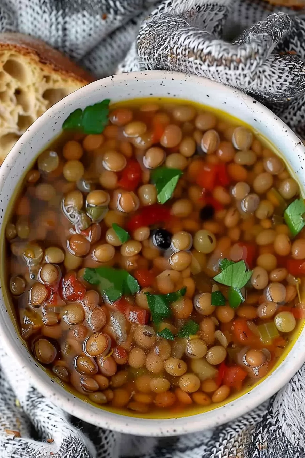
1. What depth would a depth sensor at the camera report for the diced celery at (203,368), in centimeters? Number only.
29.4
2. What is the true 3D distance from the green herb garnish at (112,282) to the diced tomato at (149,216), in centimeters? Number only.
2.9
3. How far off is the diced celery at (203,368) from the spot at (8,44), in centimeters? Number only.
14.6
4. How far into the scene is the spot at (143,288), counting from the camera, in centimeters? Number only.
29.6
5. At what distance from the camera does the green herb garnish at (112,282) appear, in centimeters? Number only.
29.7
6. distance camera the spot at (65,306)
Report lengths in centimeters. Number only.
29.5
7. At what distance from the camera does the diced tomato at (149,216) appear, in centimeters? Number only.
30.1
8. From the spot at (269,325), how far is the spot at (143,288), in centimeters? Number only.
4.9
